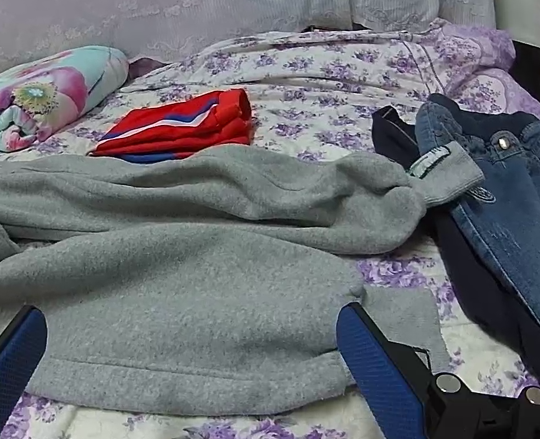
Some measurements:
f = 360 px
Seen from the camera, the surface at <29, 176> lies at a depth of 13 inches.
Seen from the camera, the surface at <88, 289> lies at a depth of 9 inches.
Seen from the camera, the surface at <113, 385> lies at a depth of 7 inches.
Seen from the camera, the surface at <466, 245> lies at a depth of 10 inches.
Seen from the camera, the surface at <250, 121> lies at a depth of 21 inches.
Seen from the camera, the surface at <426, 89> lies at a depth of 28 inches.
